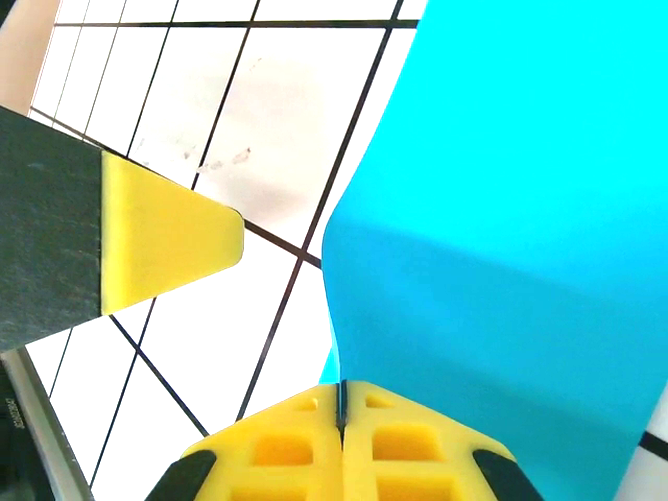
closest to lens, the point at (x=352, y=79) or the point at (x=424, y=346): point at (x=424, y=346)
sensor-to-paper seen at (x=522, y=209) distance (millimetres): 119
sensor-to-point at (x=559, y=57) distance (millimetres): 119
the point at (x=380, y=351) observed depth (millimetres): 142
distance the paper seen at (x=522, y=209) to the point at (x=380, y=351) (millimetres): 64
